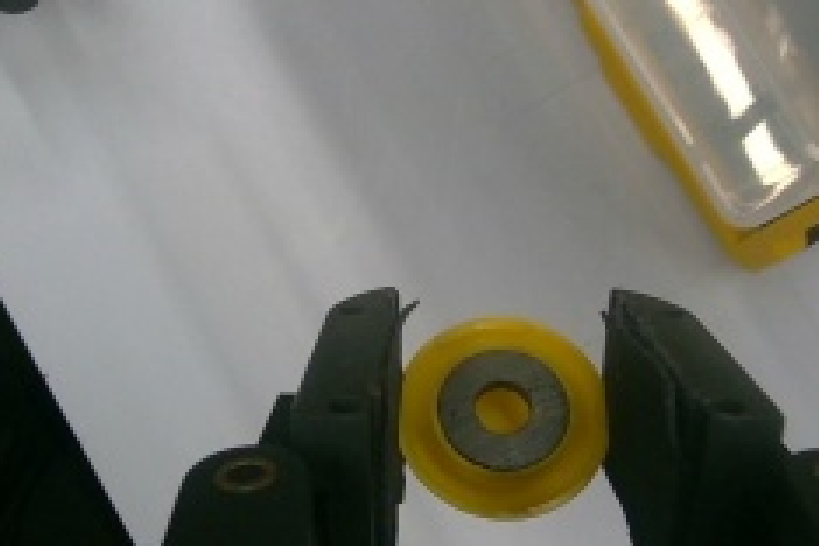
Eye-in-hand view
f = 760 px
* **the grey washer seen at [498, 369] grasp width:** 1.6 cm
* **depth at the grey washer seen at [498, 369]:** 9.8 cm
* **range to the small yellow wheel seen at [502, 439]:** 9.7 cm
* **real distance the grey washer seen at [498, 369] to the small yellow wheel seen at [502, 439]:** 0.9 cm
